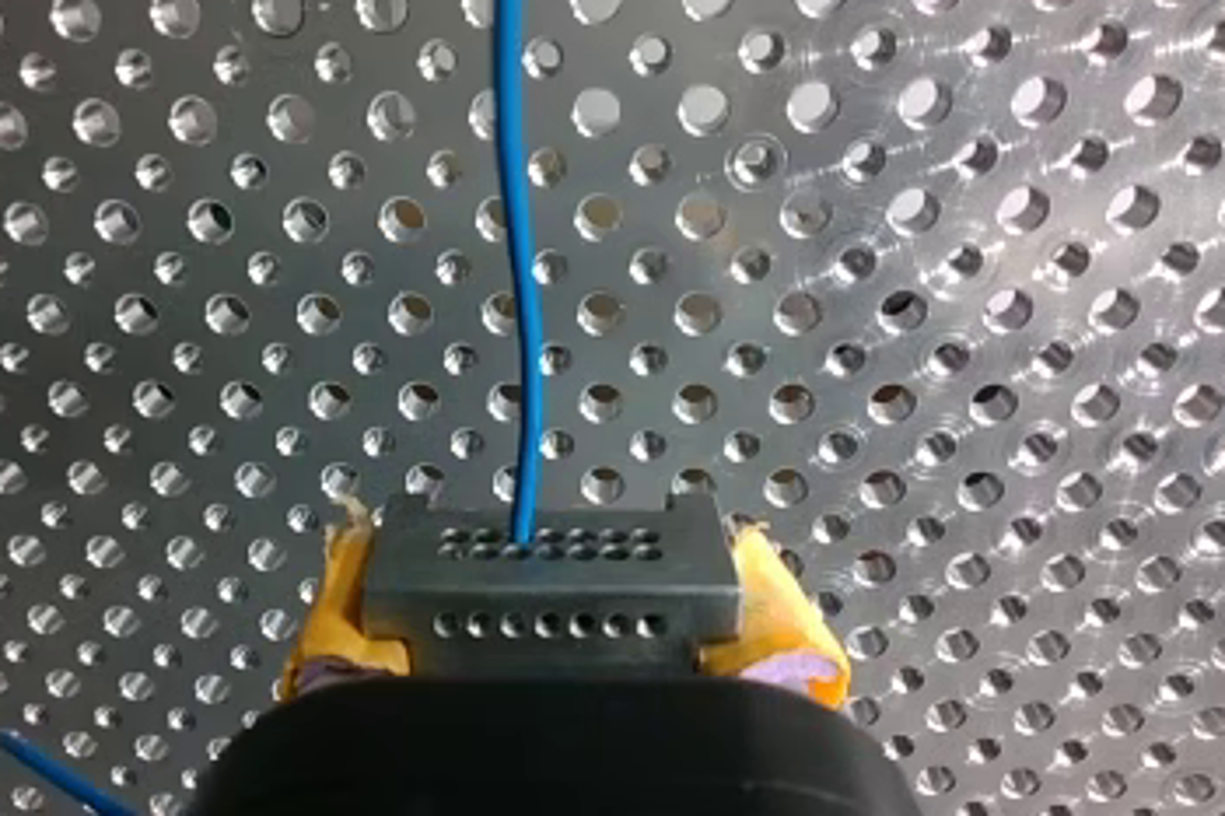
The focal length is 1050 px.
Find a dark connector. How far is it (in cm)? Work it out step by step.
Location: (551, 562)
Endpoints: (365, 586), (736, 586)
Apparent size = 736 - 365 = 371 px
True size ≈ 4.0 cm
Distance = focal length · true size / apparent size = 1050 · 4.0 / 371 = 11.3 cm
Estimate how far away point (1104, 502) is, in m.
0.23
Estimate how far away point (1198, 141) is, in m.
0.20
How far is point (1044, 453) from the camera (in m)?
0.22
